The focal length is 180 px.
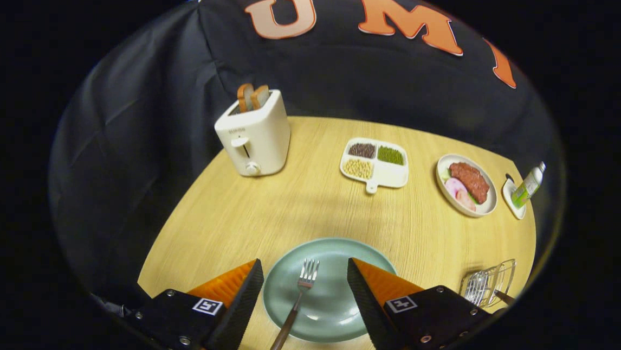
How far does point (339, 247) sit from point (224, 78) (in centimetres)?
89.4

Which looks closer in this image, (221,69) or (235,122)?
(235,122)

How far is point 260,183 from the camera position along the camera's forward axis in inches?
15.93

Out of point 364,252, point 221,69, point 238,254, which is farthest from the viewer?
point 221,69

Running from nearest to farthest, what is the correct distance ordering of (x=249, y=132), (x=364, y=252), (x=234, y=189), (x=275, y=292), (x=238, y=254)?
1. (x=275, y=292)
2. (x=364, y=252)
3. (x=238, y=254)
4. (x=249, y=132)
5. (x=234, y=189)

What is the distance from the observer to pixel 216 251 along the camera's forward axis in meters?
0.275

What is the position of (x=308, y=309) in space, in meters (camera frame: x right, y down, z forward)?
(-0.001, 0.222, 0.187)

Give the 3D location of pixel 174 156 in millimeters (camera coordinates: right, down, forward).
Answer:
(-638, -118, 656)

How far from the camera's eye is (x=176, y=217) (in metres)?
0.343

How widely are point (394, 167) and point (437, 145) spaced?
0.252 meters

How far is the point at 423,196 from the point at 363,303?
1.090 ft

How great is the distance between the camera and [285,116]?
18.74 inches

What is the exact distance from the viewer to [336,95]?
0.624 metres

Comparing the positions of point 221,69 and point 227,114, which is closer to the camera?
point 227,114

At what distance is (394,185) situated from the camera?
1.147ft

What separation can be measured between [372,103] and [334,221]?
1.741 feet

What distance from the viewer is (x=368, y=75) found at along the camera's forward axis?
1.680 ft

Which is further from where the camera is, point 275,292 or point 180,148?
point 180,148

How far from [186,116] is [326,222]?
0.796 m

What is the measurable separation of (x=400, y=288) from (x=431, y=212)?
0.966 feet

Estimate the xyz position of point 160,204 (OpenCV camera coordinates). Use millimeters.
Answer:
(-729, 142, 626)

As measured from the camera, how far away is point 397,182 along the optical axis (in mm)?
357

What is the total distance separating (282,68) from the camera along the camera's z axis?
594 millimetres
